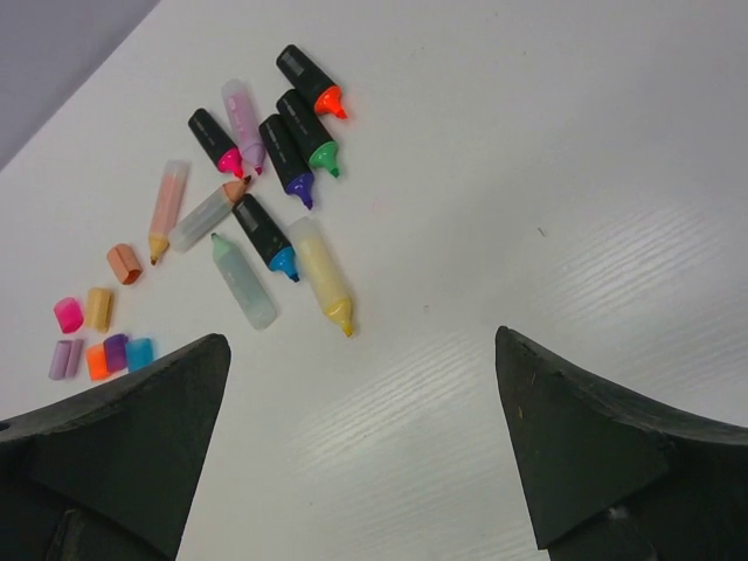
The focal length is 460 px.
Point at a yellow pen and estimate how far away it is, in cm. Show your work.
Location: (320, 271)
Edges: (311, 284), (338, 271)
Apparent span = √((338 - 311)² + (284 - 271)²) = 30 px
Actual span ≈ 2.4 cm
Distance = focal length × actual span / apparent span = 460 × 2.4 / 30 = 36.8 cm
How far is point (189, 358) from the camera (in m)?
0.119
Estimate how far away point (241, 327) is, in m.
0.391
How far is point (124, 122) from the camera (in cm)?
50.5
